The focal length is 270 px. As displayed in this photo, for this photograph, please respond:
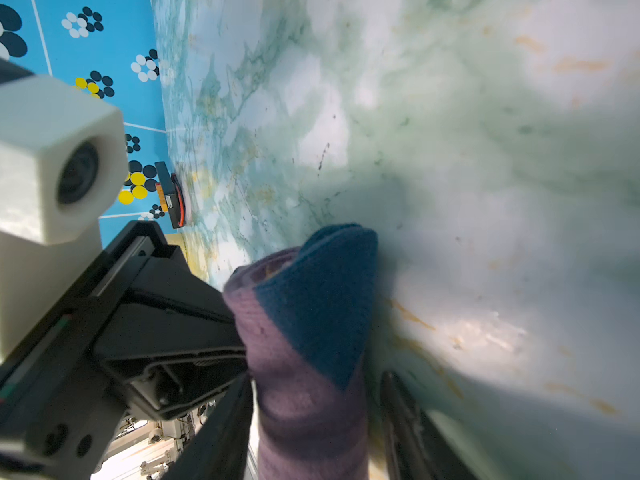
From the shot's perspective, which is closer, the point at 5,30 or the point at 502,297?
the point at 502,297

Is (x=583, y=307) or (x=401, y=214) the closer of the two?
(x=583, y=307)

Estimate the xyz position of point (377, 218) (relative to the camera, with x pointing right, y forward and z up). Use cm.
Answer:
(2.0, 9.2, 0.7)

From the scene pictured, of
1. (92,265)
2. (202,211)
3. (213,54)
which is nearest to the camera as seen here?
(92,265)

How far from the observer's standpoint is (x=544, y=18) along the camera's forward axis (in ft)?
0.163

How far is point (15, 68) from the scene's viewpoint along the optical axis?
6.6 centimetres

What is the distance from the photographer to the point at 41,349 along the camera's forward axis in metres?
0.094

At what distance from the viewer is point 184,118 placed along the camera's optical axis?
35.4 centimetres

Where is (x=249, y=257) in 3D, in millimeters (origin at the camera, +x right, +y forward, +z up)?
(-55, 209, -12)

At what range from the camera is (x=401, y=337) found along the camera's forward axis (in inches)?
3.57

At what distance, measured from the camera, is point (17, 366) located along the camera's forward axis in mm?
92

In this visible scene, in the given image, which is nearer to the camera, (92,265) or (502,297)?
(502,297)

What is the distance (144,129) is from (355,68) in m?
0.656

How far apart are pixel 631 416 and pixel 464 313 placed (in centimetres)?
3.1

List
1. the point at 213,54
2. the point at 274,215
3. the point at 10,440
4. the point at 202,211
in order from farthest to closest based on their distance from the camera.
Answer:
the point at 202,211 > the point at 213,54 > the point at 274,215 > the point at 10,440

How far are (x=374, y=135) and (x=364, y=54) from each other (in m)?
0.025

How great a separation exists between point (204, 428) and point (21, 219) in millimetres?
65

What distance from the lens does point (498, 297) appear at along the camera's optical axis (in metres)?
0.064

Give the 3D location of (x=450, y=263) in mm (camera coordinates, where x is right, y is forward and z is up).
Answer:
(35, 73, -6)

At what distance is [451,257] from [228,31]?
0.203 metres

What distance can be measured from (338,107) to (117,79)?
661 mm

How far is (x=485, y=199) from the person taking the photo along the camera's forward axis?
6.3 cm

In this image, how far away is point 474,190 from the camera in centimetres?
6.5
